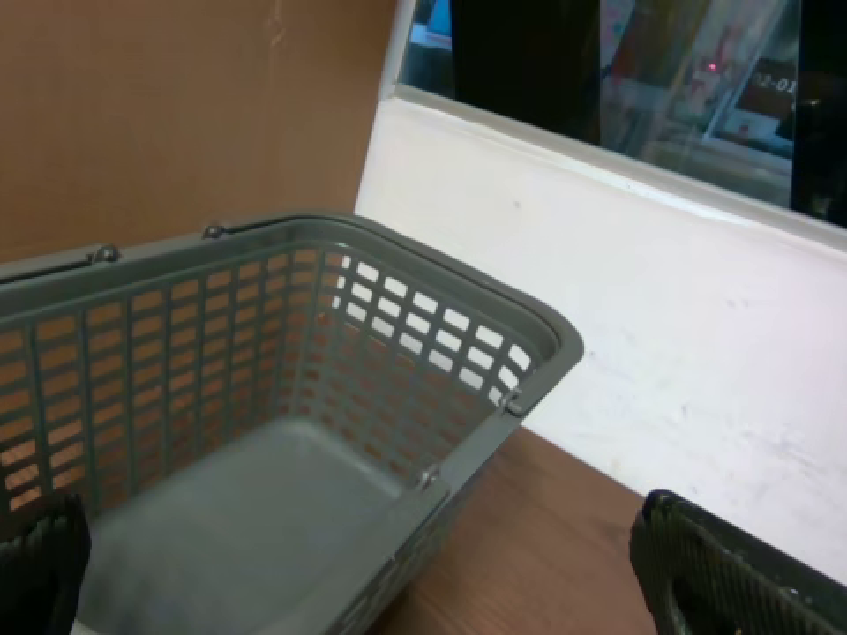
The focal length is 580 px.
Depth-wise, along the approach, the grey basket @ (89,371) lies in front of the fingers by 29.2 cm.
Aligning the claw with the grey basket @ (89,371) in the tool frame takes 20.0 cm left and 15.0 cm down.
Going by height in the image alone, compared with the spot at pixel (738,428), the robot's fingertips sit lower.
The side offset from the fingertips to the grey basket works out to 20.0 cm left.
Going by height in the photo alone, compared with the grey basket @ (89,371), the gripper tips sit lower.
